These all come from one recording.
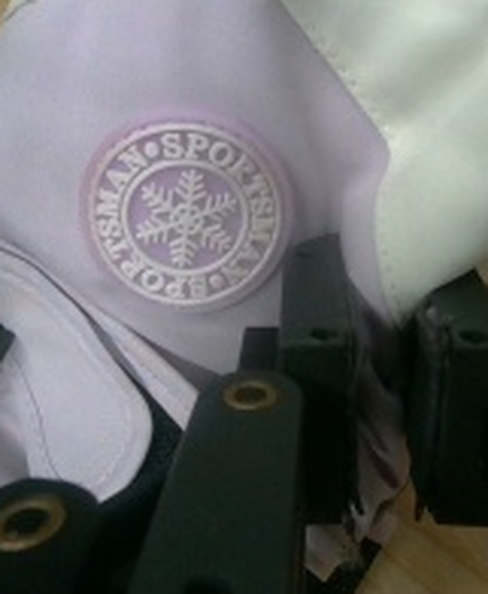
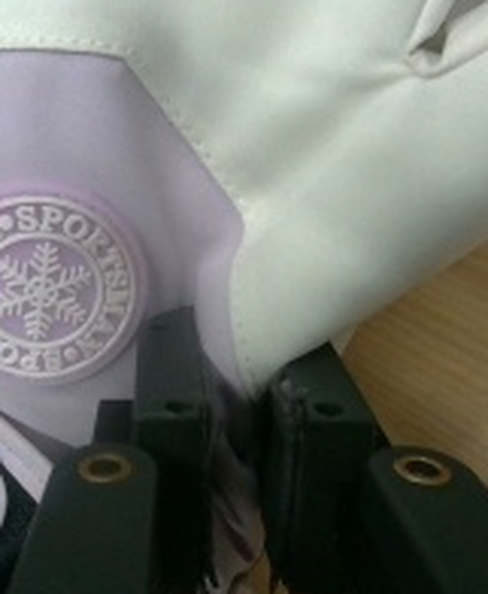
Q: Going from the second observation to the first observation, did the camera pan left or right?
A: left
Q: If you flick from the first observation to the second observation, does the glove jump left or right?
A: left
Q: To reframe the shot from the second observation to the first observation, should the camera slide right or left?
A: left
